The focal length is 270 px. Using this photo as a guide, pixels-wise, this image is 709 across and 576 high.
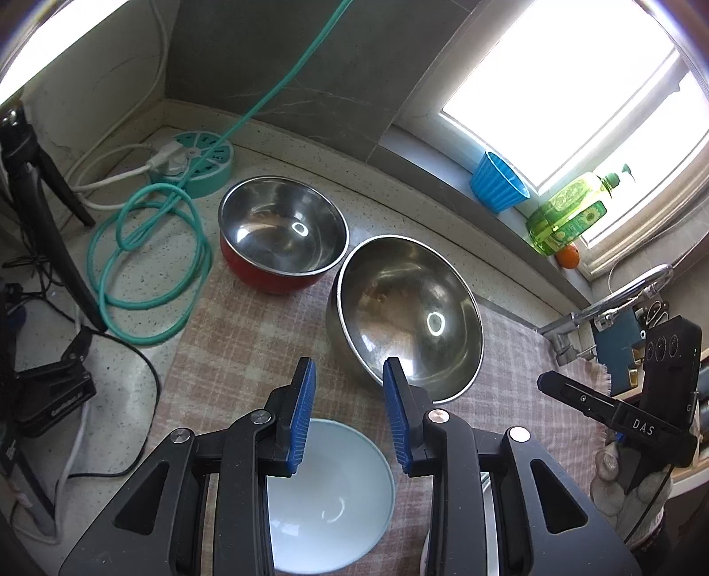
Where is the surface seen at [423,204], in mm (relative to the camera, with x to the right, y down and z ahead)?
(118, -143, 407)

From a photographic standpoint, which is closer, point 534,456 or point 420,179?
point 534,456

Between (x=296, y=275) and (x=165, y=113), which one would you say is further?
(x=165, y=113)

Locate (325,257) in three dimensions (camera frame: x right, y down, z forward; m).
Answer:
(-0.021, -0.033, 0.237)

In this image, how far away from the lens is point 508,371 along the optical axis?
331 mm

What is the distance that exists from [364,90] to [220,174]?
0.690ft

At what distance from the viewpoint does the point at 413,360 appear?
23.1cm

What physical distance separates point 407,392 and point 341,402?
0.462ft

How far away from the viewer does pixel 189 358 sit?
0.577 ft

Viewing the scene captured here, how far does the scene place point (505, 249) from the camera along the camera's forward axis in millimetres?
458

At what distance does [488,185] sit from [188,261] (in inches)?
17.53

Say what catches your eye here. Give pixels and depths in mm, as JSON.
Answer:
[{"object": "red bowl", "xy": [282, 235], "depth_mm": 246}, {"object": "pale blue bowl", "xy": [328, 501], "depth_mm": 163}, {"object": "pink checked cloth", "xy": [248, 337], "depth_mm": 211}, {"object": "big steel bowl", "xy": [406, 317], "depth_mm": 242}, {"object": "speckled counter", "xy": [146, 377], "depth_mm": 181}, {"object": "teal hose", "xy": [146, 248], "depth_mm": 228}]

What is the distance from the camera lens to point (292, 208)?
246mm

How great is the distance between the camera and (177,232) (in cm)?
25.2

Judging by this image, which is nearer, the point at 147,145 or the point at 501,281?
the point at 147,145

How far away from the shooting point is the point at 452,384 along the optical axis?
20.6 cm

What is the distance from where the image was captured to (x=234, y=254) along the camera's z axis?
0.177m

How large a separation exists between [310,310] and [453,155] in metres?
0.408
